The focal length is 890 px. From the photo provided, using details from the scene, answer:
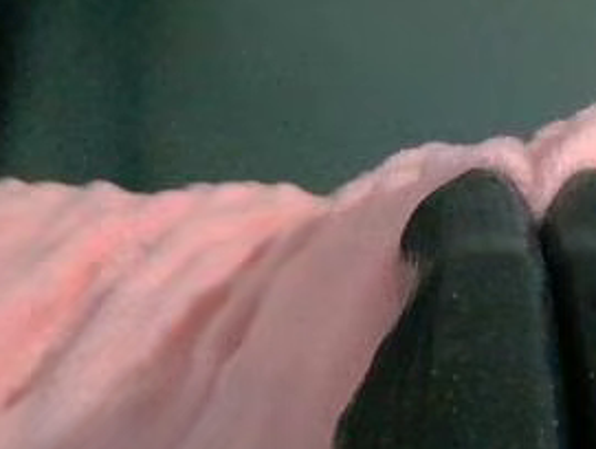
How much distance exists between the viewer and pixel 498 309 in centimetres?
6.6

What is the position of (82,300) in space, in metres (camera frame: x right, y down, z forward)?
(-0.044, 0.016, 0.202)

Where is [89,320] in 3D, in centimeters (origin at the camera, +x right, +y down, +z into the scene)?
(-4.0, 1.9, 19.0)

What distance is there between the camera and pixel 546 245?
8.3cm

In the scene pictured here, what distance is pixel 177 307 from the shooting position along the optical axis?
0.179 meters

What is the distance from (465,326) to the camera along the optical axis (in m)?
0.065

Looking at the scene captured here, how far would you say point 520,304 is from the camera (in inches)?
2.62

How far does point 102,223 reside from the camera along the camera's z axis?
23.8 cm

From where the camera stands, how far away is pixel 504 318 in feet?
0.214

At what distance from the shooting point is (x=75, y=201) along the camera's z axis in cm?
25.5

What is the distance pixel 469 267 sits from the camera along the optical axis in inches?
2.80

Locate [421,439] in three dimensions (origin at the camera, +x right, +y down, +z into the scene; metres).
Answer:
(0.008, 0.014, 0.059)
